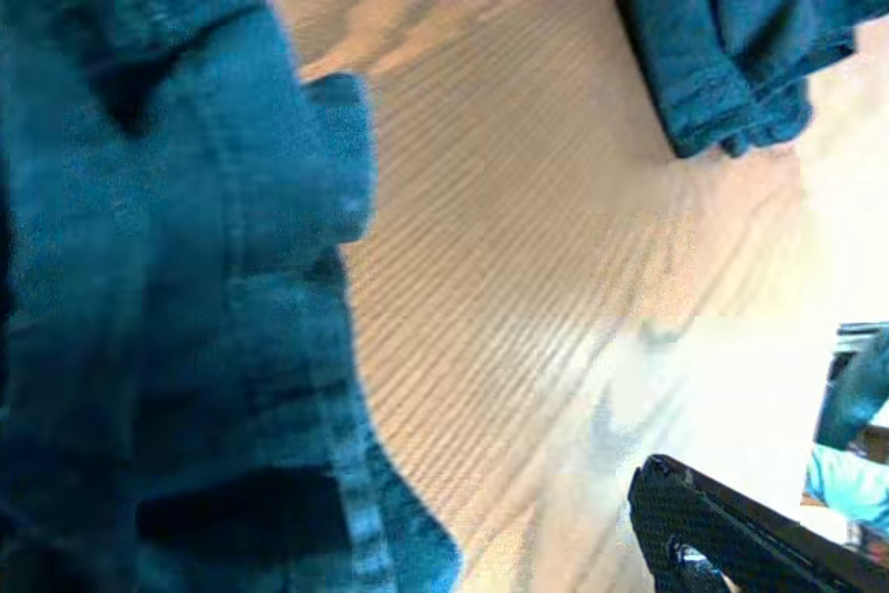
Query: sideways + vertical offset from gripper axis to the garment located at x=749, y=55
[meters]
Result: right 0.246; up 0.062
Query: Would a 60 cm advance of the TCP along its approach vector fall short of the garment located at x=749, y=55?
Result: No.
